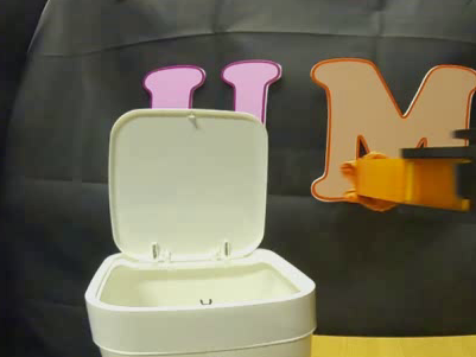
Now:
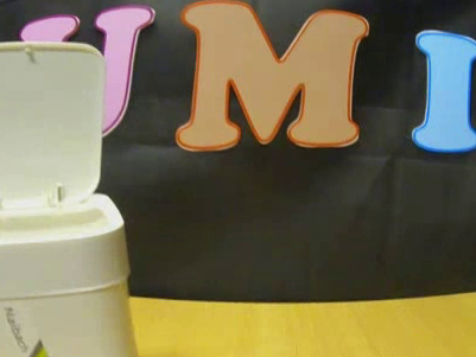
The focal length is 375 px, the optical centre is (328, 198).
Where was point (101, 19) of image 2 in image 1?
[228, 72]
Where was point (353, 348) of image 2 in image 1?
out of view
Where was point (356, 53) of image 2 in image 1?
[471, 106]
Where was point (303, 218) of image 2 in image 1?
[426, 260]
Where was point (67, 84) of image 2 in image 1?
[231, 150]
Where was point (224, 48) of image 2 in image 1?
[353, 105]
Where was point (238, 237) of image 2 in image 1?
[366, 277]
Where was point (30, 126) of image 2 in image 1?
[194, 188]
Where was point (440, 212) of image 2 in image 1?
out of view
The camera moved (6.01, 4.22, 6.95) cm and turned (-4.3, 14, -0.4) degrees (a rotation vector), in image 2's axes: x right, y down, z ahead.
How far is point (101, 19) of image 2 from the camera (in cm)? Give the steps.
In image 1: (228, 72)
Lens distortion: too large to triangulate
Depth ≈ 52.0 cm
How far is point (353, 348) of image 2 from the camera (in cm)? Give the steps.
In image 1: out of view, so can't triangulate
Depth ≈ 53.5 cm
